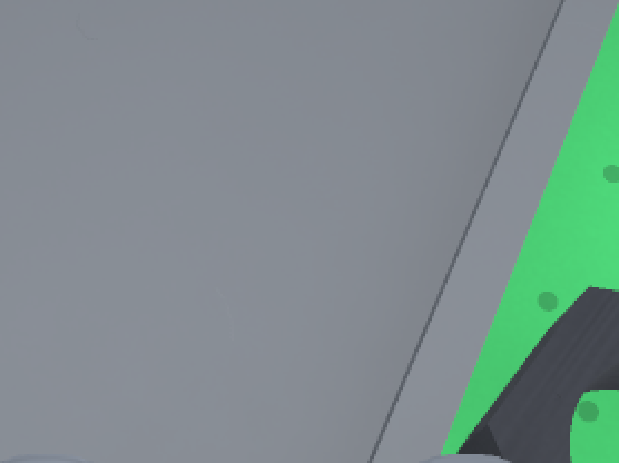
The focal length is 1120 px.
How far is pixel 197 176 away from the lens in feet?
0.437

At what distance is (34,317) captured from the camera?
0.126 meters

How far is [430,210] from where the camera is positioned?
13.3 centimetres

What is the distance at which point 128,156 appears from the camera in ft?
0.438

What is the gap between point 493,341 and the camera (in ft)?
0.430

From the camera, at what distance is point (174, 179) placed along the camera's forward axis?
133 millimetres

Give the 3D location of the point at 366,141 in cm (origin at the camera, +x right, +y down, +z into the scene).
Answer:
(0.7, -1.1, 13.6)

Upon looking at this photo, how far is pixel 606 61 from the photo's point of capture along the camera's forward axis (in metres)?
0.146

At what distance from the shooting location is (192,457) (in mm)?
121

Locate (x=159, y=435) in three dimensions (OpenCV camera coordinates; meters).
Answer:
(-0.016, 0.022, 0.122)

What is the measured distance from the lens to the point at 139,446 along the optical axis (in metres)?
0.121
